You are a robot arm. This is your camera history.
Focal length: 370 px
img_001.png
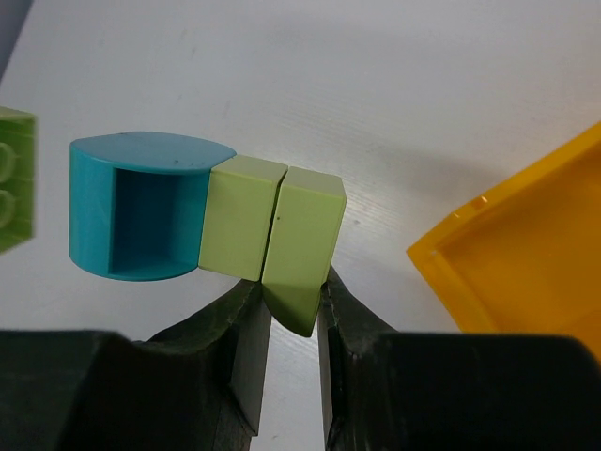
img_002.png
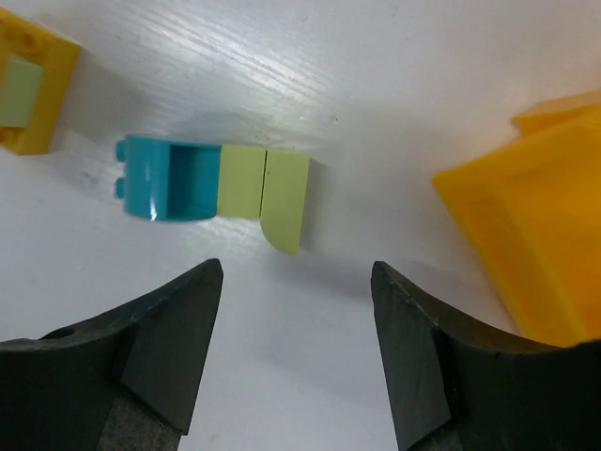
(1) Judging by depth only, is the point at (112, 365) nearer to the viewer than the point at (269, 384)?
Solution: Yes.
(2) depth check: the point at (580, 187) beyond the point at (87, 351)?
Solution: Yes.
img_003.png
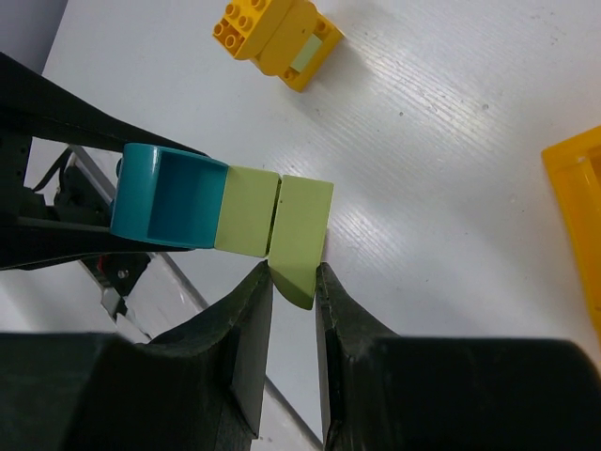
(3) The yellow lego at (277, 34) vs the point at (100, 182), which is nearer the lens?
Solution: The yellow lego at (277, 34).
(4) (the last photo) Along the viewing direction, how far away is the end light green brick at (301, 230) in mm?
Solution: 133 mm.
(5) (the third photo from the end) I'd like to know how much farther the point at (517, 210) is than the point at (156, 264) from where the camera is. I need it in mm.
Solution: 168 mm.
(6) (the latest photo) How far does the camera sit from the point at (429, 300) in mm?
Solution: 298 mm.
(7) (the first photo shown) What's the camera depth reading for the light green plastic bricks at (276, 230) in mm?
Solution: 119 mm.
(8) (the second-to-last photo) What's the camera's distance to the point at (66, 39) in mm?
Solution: 188 mm.
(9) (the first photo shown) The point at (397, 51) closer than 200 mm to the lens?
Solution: No.
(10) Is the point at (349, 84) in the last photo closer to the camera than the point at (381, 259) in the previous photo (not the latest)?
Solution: No.
